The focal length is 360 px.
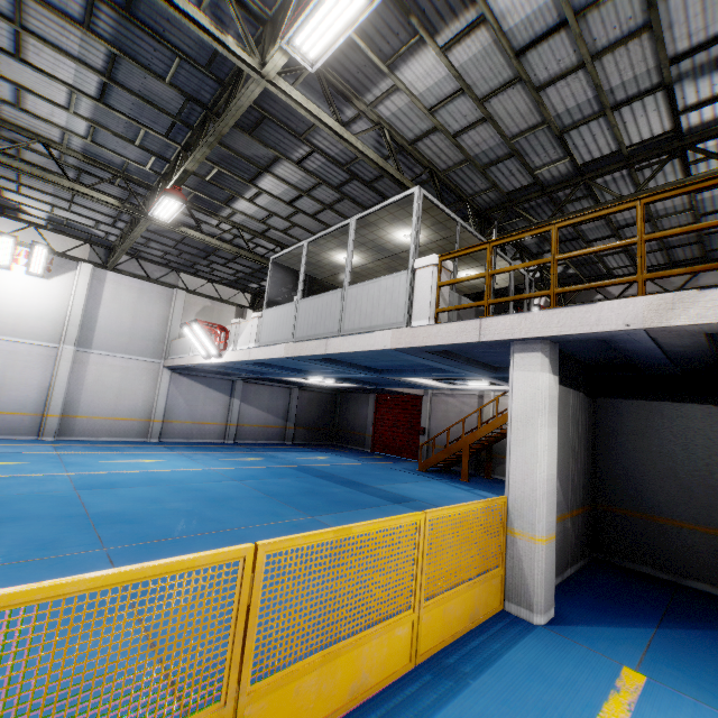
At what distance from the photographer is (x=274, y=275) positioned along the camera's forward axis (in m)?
19.0

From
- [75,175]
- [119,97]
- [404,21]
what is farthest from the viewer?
[75,175]

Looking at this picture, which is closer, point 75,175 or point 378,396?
point 75,175

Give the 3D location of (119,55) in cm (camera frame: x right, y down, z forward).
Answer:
(-484, -613, 725)

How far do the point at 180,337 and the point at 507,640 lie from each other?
19438 mm

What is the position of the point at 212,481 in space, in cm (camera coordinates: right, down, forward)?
(-440, 369, 1078)

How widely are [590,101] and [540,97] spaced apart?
105 centimetres

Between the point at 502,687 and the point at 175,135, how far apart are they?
1249cm

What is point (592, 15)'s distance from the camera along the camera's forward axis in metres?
5.80

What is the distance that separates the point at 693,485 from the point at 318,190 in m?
11.6

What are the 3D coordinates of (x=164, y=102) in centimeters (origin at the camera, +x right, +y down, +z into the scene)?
(-456, -600, 841)

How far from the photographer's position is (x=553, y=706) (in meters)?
3.31

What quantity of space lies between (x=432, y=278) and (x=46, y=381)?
17524 millimetres

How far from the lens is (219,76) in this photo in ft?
24.9

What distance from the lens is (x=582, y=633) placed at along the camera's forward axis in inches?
180

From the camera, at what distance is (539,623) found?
467 centimetres

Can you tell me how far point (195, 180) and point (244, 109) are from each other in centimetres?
535

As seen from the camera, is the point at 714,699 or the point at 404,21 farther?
the point at 404,21

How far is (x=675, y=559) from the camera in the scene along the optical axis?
21.5ft

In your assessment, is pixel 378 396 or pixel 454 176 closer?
pixel 454 176

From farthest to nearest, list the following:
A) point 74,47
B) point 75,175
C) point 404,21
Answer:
point 75,175 > point 74,47 > point 404,21

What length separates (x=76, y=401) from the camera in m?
16.2

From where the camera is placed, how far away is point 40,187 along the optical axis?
41.6ft
